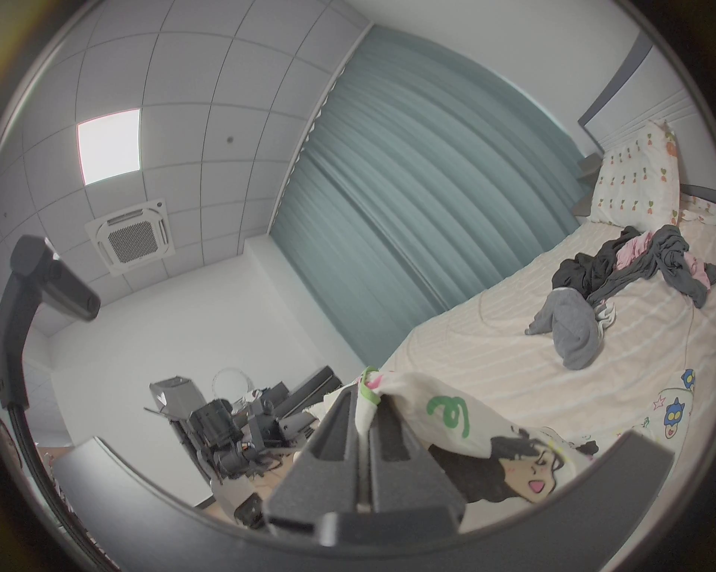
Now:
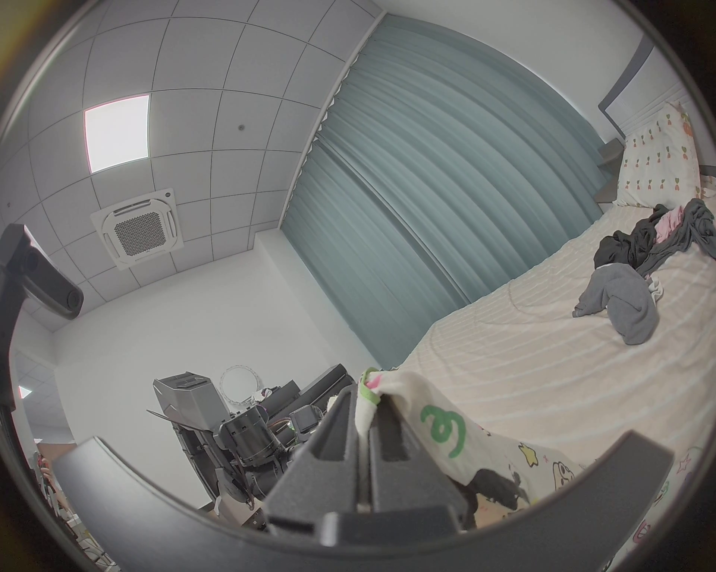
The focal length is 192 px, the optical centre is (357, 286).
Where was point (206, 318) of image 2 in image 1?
[197, 323]
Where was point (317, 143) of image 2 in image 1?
[304, 153]
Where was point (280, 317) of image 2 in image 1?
[270, 321]
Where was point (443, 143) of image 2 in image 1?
[423, 158]
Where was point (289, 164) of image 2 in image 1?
[278, 173]
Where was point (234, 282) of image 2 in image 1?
[224, 287]
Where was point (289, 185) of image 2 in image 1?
[277, 193]
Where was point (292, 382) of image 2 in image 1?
[281, 384]
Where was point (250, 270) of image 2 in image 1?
[240, 276]
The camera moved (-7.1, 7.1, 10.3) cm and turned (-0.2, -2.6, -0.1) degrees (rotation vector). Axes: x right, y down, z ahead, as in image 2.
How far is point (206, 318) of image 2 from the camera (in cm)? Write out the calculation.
Same point in image 1: (197, 323)
Lens distortion: too large to triangulate
Depth by eye ≈ 220.3 cm
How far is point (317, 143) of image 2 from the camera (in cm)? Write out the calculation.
Same point in image 1: (304, 153)
Lens distortion: too large to triangulate
Depth by eye ≈ 200.1 cm
